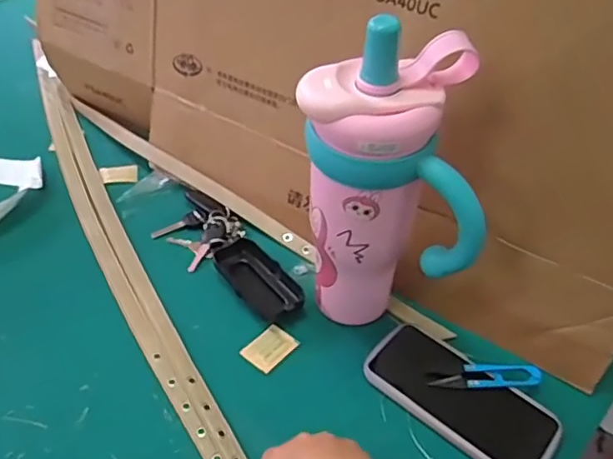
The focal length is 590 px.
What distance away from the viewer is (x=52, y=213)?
0.70 metres

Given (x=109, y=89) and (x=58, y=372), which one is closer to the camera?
(x=58, y=372)

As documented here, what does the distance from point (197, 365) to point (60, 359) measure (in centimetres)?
13.1

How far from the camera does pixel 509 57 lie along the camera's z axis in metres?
0.50

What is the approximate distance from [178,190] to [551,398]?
48.3cm

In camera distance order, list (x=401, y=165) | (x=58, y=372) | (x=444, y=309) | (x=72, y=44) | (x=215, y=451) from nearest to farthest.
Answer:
(x=401, y=165) → (x=215, y=451) → (x=58, y=372) → (x=444, y=309) → (x=72, y=44)

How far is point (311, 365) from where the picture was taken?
1.833ft

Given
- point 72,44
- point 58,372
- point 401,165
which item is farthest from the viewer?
point 72,44

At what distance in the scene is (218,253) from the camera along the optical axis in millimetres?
646

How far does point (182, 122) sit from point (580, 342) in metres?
0.50

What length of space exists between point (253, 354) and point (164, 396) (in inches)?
3.60

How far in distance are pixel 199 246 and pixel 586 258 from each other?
0.40 m

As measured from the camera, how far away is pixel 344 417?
0.53 metres

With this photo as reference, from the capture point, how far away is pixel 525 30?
0.49m

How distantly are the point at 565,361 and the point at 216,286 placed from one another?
1.165 ft

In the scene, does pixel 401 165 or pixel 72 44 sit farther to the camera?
pixel 72 44

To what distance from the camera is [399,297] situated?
62.2cm

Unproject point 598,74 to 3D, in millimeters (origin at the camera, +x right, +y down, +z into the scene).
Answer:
(237, -126, 485)

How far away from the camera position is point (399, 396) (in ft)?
1.76

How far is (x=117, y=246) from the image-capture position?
664mm

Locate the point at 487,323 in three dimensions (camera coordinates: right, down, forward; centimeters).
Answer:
(18.1, 9.4, 58.7)

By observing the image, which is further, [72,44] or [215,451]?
[72,44]

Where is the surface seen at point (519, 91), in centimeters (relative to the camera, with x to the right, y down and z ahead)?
(18.3, -11.9, 51.2)
